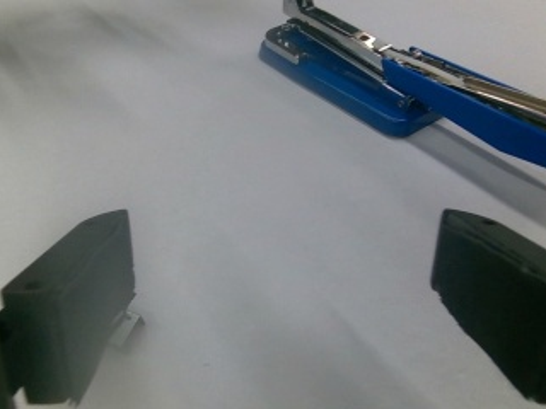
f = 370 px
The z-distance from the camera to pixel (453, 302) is 89 millimeters.
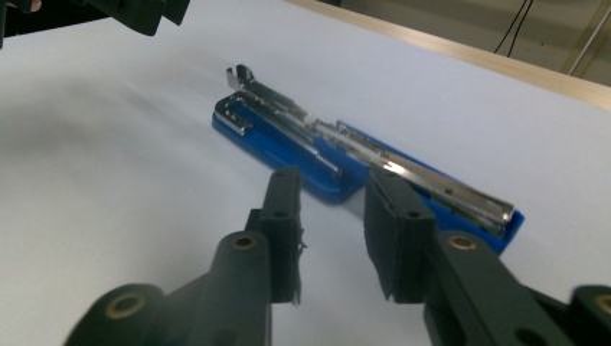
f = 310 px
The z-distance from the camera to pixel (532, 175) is 211 millimeters.
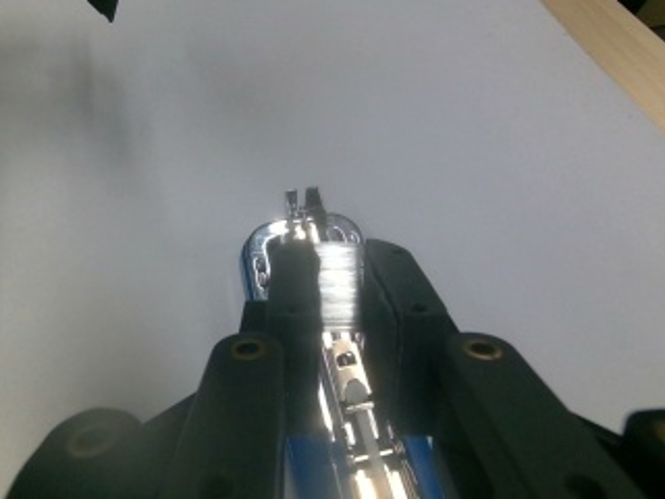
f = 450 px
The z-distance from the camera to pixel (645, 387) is 195 millimeters.
